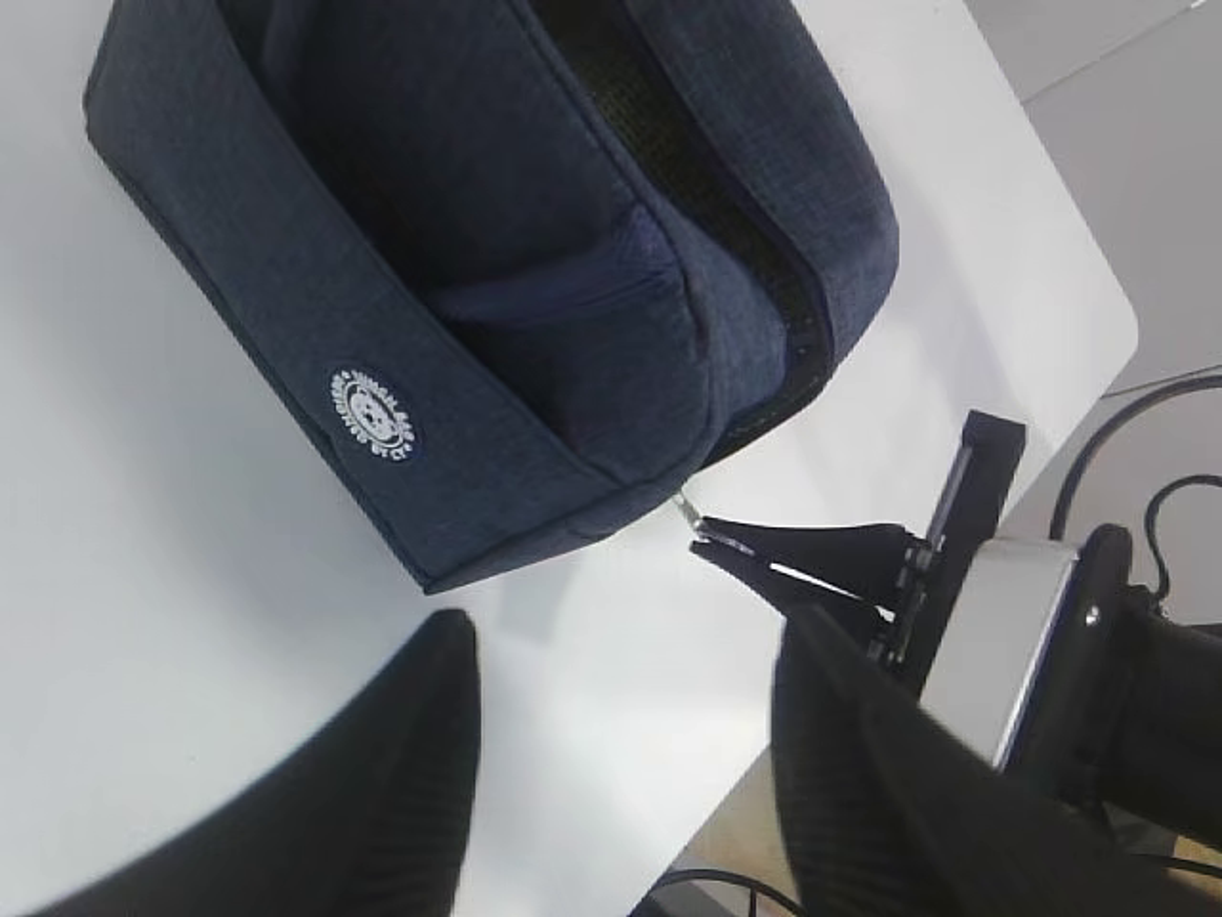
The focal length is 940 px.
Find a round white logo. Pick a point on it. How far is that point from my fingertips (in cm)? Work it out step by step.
Where the fingertips would meet: at (632, 704), depth ≈ 12.0 cm
Round white logo: at (371, 415), depth ≈ 30.9 cm
Ahead = object depth - fingertip depth = 30.9 - 12.0 = 18.9 cm
Right of the fingertips ≈ -8.2 cm
Down from the fingertips ≈ -3.9 cm
Total distance = √(ahead² + right² + down²) = √(18.9² + (-8.2)² + (-3.9)²) = 21.0 cm
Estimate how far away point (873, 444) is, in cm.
55.6
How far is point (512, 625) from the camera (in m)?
0.395
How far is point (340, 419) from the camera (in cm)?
32.3
